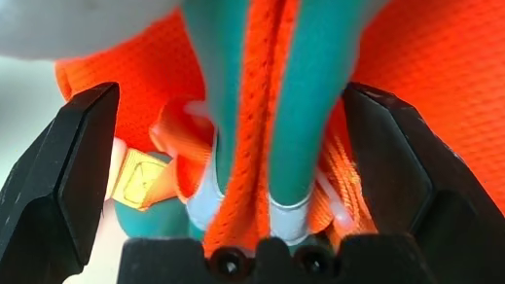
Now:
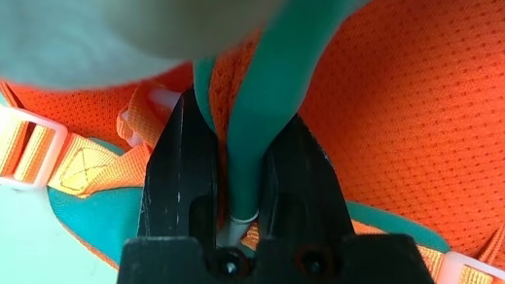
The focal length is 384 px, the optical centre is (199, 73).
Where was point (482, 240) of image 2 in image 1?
out of view
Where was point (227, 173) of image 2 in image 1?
moved
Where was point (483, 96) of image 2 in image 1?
out of view
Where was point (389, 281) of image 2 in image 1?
on the gripper
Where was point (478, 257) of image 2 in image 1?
out of view
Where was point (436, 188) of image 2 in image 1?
out of view
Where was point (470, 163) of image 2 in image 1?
out of view
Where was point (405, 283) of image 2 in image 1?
on the gripper
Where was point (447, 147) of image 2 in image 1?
out of view
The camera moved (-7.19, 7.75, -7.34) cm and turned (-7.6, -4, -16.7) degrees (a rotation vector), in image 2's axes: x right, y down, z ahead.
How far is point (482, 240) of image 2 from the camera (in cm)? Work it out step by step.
In image 1: out of view, so can't triangulate
Estimated depth ~ 12.1 cm
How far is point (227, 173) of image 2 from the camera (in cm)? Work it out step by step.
In image 1: it moved, so can't triangulate
Estimated depth ~ 9.6 cm
